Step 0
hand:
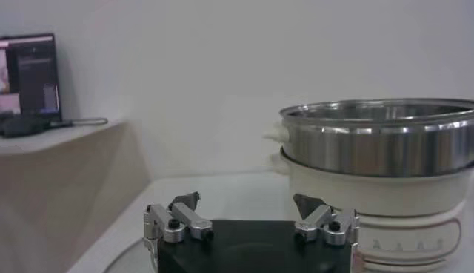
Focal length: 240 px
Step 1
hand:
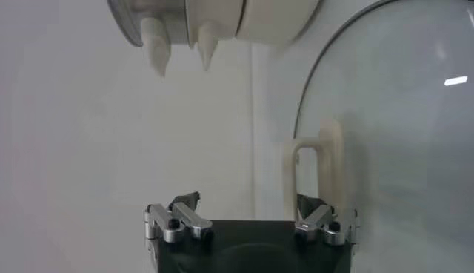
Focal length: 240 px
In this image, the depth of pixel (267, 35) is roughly 30.4 centimeters.
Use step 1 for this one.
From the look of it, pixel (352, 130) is 22.9 centimeters from the camera.
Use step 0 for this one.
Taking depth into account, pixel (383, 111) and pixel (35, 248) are 120.0 centimeters apart.
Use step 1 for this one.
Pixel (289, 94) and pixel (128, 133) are 39.6 centimeters apart.
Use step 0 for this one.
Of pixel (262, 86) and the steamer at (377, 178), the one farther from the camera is pixel (262, 86).
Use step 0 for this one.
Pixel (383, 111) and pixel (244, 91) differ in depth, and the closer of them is pixel (383, 111).
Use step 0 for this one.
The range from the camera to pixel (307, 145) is 36.9 centimeters.
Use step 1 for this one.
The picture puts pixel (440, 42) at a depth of 14.5 centimeters.
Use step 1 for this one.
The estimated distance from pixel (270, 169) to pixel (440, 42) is 36.3 centimeters.
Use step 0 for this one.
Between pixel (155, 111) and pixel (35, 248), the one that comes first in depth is pixel (155, 111).
